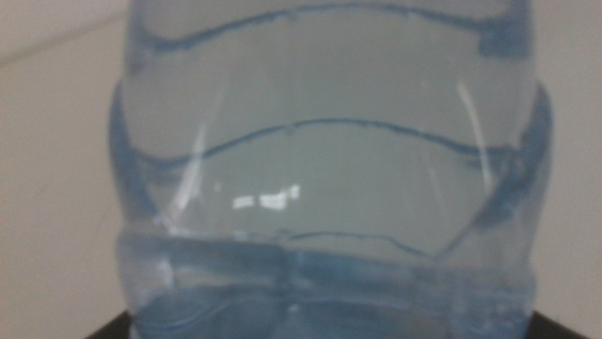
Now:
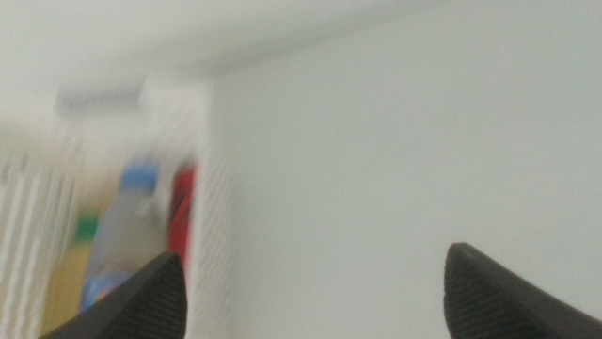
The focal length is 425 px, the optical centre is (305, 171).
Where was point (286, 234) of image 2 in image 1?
out of view
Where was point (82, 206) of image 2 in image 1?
out of view
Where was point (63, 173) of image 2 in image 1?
out of view
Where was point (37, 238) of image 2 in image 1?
out of view
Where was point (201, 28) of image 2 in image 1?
out of view
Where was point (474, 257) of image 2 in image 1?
on the gripper
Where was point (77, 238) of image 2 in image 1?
out of view
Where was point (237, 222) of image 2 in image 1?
out of view
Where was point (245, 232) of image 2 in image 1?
out of view
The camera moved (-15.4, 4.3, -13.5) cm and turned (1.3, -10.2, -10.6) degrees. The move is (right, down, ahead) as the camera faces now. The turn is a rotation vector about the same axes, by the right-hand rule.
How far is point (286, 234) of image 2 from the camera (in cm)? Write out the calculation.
Same point in image 1: out of view, so can't triangulate
Depth by eye ≈ 43.5 cm
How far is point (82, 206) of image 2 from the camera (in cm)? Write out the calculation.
Same point in image 1: out of view, so can't triangulate
Depth by eye ≈ 43.7 cm
